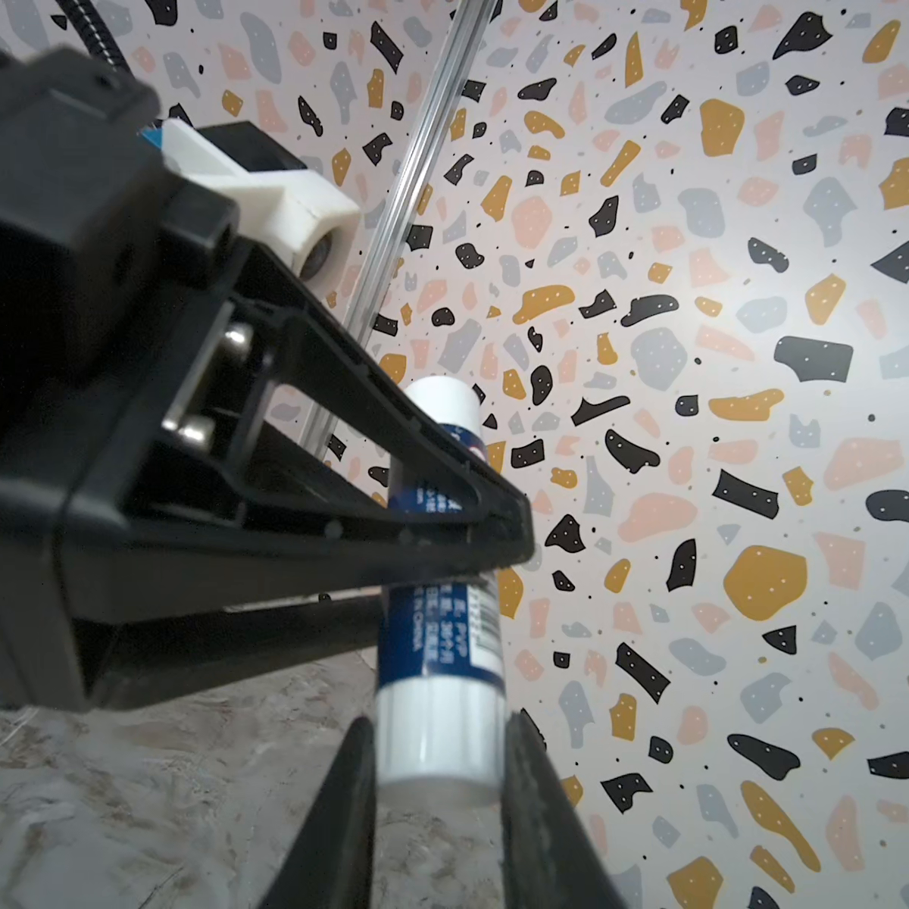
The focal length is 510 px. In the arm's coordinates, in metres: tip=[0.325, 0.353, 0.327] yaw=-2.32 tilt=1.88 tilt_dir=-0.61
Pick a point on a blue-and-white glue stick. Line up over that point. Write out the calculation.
Blue-and-white glue stick: at (437, 654)
Going straight down, the gripper lands at: (433, 742)
Error right in the picture ≈ -0.006 m
Error up in the picture ≈ 0.000 m
Picture right, in the arm's axes = (cos(yaw), sin(yaw)) = (cos(-2.32), sin(-2.32)) = (-0.681, -0.732)
Picture up, in the arm's axes = (-sin(yaw), cos(yaw)) = (0.732, -0.681)
Move = error right * picture right + error up * picture up = -0.006 * (-0.681, -0.732) + 0.000 * (0.732, -0.681) = (0.004, 0.004) m
New position = tip + move = (0.325, 0.353) + (0.004, 0.004) = (0.329, 0.357) m
Distance to move = sqrt(0.004^2 + 0.004^2) = 0.006 m
Lined up already (within 0.02 m)? 0.006 < 0.02, so yes
